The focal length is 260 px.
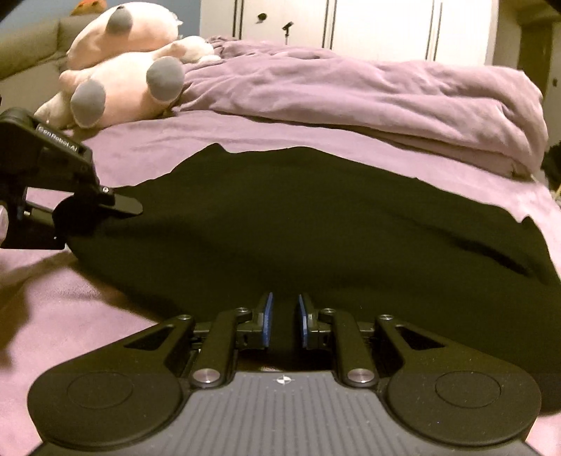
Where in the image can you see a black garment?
(298, 218)

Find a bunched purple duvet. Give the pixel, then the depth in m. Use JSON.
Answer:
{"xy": [385, 94], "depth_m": 0.495}

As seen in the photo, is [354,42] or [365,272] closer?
[365,272]

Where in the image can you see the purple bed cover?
(52, 315)

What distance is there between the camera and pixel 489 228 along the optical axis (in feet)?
0.706

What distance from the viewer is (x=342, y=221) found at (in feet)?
0.668

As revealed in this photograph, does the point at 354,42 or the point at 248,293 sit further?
the point at 354,42

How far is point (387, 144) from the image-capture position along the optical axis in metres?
0.445

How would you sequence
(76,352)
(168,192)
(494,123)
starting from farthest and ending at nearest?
(494,123) → (168,192) → (76,352)

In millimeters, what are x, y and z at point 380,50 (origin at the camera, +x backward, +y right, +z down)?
(-1488, 723, -1398)

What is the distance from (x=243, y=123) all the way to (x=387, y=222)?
401mm

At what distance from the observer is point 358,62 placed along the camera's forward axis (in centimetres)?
57.0

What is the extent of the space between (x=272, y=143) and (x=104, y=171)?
10.21 inches

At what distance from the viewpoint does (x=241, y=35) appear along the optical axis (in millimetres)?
1727

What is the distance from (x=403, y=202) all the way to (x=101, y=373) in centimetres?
25.9

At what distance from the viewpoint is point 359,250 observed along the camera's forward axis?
0.170 meters

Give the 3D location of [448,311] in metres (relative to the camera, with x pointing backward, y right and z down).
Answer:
(-0.135, 0.103, 0.046)

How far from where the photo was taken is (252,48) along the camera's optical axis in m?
0.787

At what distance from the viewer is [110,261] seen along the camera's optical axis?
15.6 centimetres

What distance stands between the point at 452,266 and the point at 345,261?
0.092 metres
